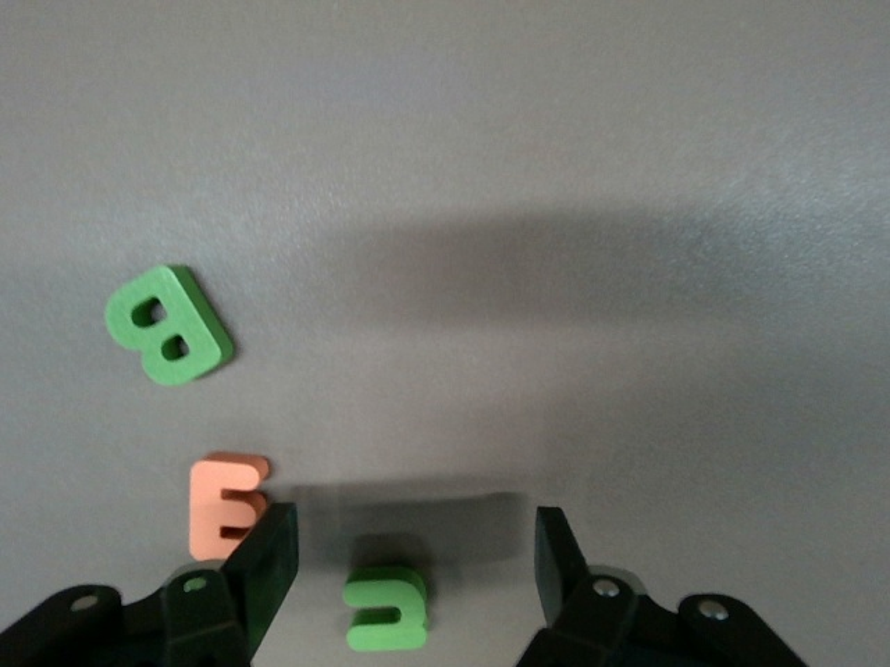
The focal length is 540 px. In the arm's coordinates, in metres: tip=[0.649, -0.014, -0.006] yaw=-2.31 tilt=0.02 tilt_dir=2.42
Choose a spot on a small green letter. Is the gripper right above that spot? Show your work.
Small green letter: at (385, 609)
Going straight down, the gripper lands at: (415, 543)
Gap right in the image ≈ -0.010 m
Gap up in the image ≈ -0.022 m
Image right, in the arm's axes = (cos(yaw), sin(yaw)) = (cos(-2.31), sin(-2.31)) = (-0.674, -0.739)
Image up, in the arm's axes = (-sin(yaw), cos(yaw)) = (0.739, -0.674)
Move = gap right × image right + gap up × image up = -0.010 × (-0.674, -0.739) + (-0.022) × (0.739, -0.674) = (-0.010, 0.022) m
Target = tip + move = (0.649, -0.014) + (-0.010, 0.022) = (0.639, 0.008) m
Length of the move = √((-0.010)² + 0.022²) = 0.024 m
Lined up (within 0.02 m)? 0.024 ≥ 0.02, so no
